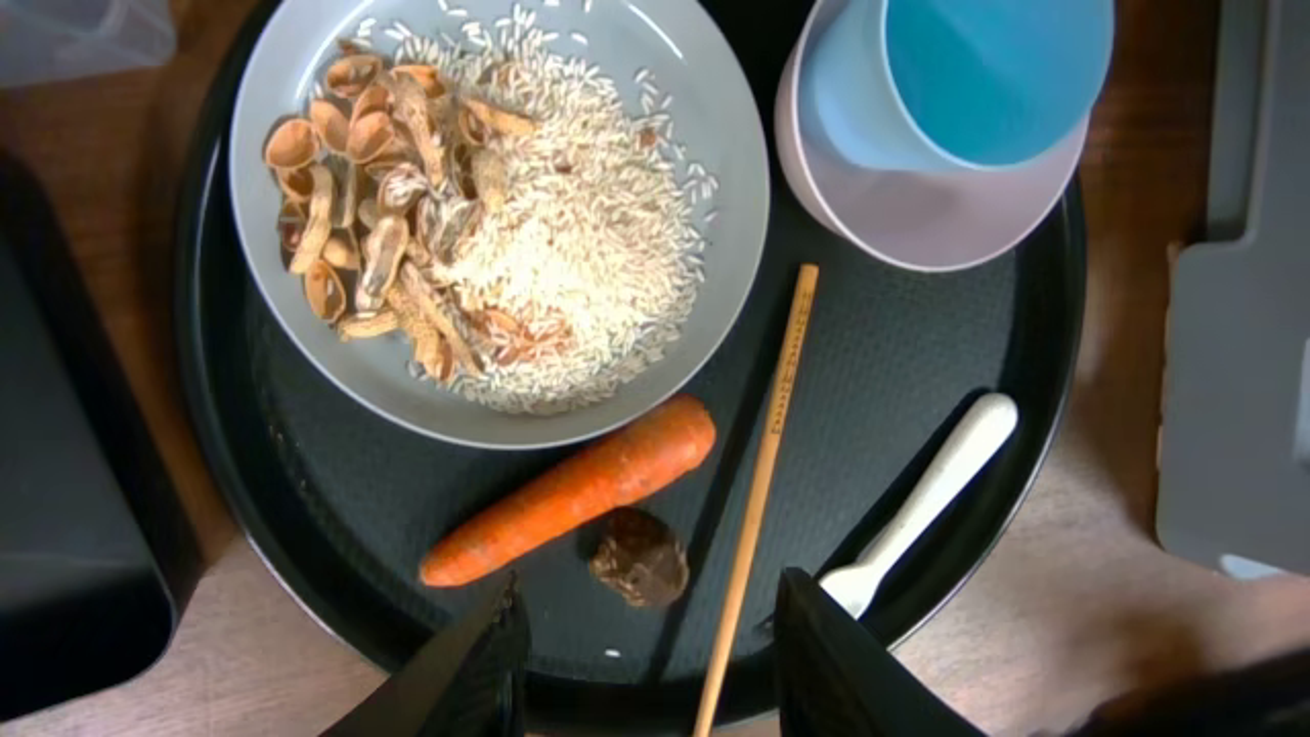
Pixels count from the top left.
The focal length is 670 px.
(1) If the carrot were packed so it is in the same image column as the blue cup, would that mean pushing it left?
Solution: no
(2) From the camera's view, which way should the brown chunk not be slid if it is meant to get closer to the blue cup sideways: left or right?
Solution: left
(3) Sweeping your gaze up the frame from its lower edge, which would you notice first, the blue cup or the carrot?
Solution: the carrot
